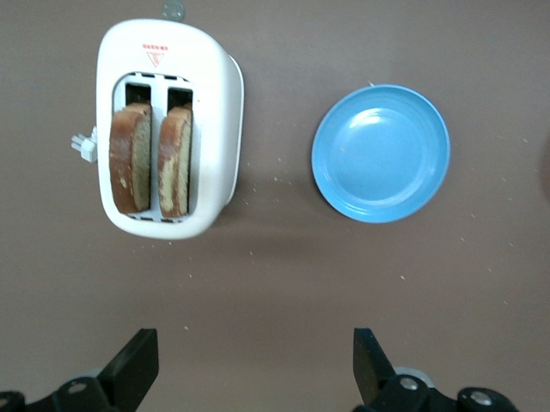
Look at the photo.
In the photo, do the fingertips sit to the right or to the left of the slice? right
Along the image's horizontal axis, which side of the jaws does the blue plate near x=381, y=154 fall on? right
